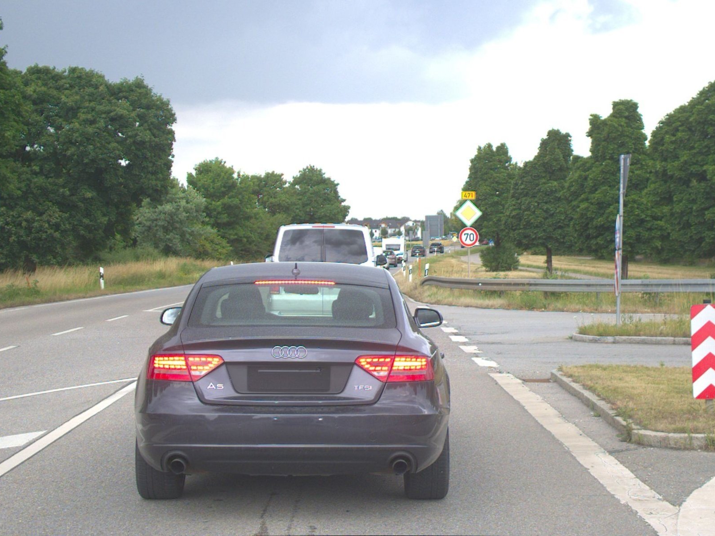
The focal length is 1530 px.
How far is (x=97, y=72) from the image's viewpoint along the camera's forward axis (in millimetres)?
72318

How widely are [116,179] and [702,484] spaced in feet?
207

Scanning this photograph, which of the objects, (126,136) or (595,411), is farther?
(126,136)

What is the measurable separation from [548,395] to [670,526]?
24.3 ft

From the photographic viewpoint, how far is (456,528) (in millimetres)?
8328

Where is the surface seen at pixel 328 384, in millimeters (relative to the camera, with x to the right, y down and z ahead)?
(-154, 614, 8098)

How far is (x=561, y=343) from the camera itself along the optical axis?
25167 mm

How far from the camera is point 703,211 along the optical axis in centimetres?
6552

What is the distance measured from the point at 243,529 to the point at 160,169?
212 ft

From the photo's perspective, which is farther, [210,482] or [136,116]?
[136,116]

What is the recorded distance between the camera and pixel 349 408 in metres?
8.02

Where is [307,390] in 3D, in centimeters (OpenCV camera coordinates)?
(-26, 64, 809)

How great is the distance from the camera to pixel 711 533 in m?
8.14

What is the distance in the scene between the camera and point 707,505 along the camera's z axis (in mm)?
9009

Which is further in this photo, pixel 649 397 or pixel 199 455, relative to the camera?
pixel 649 397

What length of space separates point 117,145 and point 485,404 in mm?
56698

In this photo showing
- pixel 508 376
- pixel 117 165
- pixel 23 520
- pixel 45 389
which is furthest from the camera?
pixel 117 165

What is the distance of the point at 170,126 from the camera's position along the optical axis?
72.7 metres

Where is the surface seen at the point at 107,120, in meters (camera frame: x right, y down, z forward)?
(-11.46, -6.70, 70.17)

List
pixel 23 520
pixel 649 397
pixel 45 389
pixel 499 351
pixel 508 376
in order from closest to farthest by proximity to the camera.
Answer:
pixel 23 520 < pixel 649 397 < pixel 45 389 < pixel 508 376 < pixel 499 351

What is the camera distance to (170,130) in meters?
72.2

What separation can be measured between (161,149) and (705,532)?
212 ft

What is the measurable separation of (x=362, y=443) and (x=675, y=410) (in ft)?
18.0
